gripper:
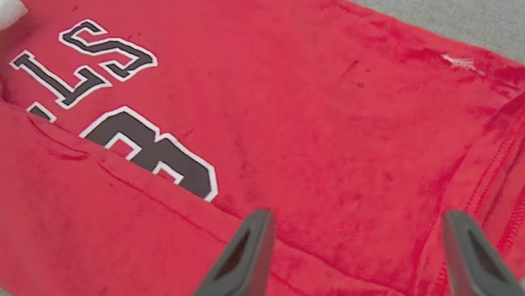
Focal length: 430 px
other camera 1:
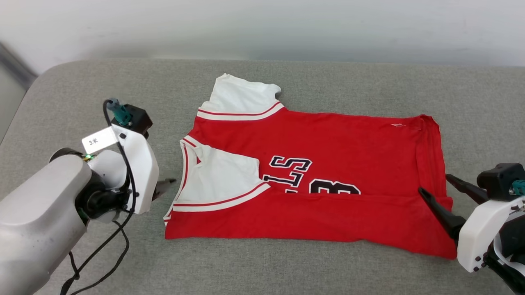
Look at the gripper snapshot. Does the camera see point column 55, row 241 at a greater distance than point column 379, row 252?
Yes
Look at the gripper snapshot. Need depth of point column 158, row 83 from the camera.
Approximately 25.9 centimeters
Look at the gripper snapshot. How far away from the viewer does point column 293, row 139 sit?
Approximately 22.2 centimeters
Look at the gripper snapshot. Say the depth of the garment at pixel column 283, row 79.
Approximately 24.8 centimeters
